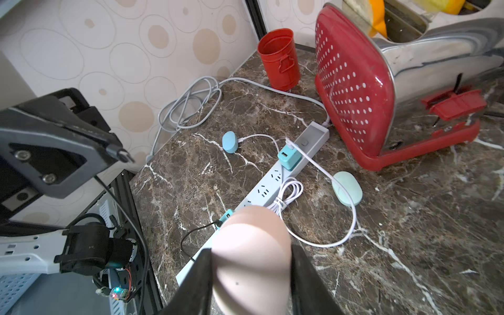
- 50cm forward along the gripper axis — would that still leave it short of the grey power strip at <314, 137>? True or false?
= False.
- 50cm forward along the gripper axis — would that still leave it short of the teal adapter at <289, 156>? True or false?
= False.
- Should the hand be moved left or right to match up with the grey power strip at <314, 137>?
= right
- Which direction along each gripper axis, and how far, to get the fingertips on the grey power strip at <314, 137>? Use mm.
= right 132; down 46; forward 294
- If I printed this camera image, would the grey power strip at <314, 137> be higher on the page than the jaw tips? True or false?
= True.
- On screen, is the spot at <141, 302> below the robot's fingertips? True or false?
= True.
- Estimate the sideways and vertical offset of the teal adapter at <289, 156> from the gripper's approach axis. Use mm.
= right 69; down 60
